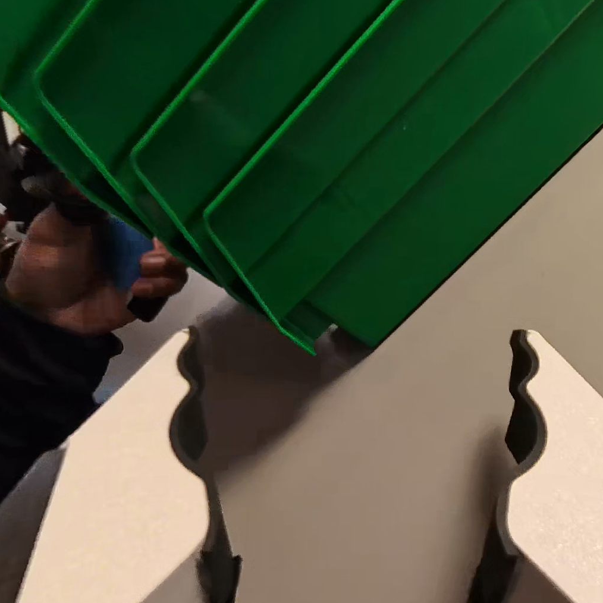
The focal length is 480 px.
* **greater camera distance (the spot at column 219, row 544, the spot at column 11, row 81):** the spot at column 11, row 81
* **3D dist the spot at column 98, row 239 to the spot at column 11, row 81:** 0.22m
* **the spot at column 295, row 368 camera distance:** 0.26m
